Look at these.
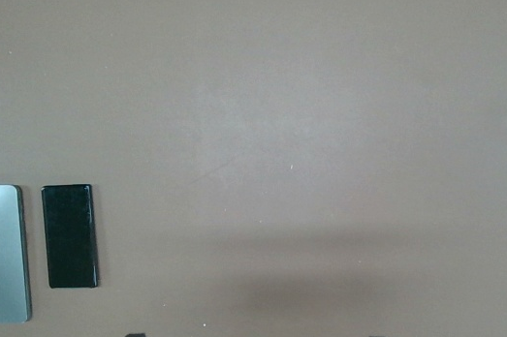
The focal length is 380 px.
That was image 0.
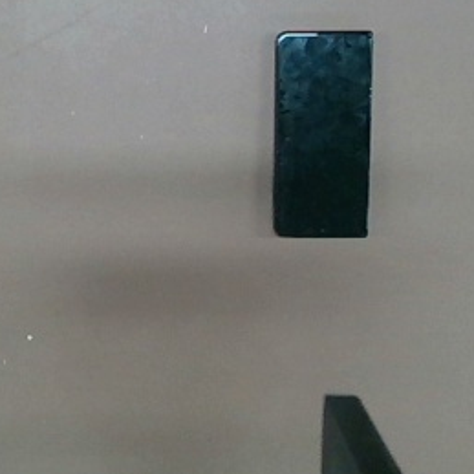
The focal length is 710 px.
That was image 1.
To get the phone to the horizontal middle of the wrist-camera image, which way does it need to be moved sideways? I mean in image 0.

Right.

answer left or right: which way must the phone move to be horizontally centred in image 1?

Left.

